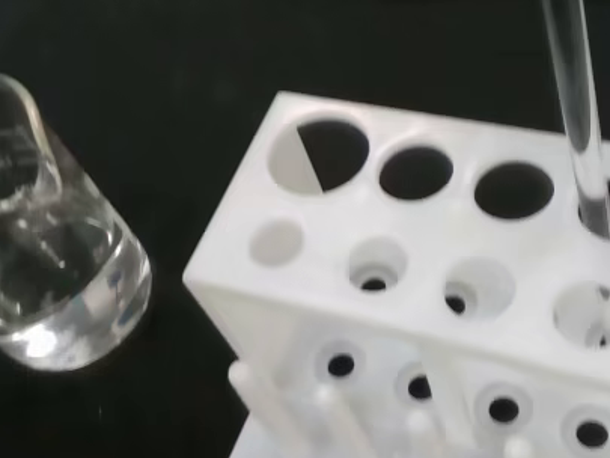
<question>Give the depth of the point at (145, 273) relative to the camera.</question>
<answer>36.8 cm</answer>
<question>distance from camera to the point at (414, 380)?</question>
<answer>32.2 cm</answer>
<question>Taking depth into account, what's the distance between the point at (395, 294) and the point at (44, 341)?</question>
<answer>15.8 cm</answer>
